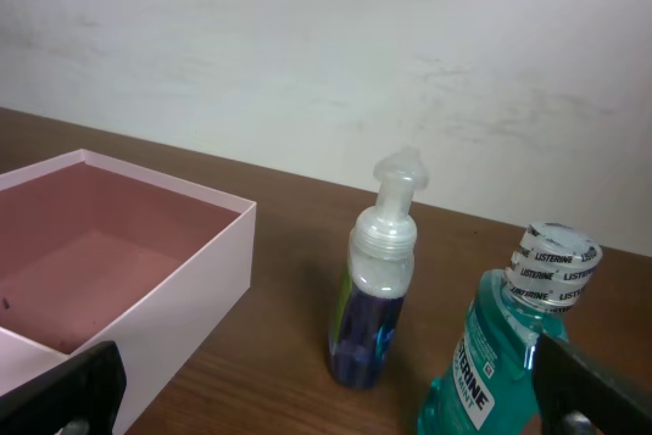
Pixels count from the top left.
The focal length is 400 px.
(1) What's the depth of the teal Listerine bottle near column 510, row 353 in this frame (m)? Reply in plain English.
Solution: The teal Listerine bottle near column 510, row 353 is at a depth of 0.179 meters.
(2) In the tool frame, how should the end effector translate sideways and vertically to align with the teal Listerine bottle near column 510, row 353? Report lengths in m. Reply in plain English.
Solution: The in-plane displacement from the gripper axis to the teal Listerine bottle near column 510, row 353 amounts to 0.089 meters to the right and 0.060 meters down.
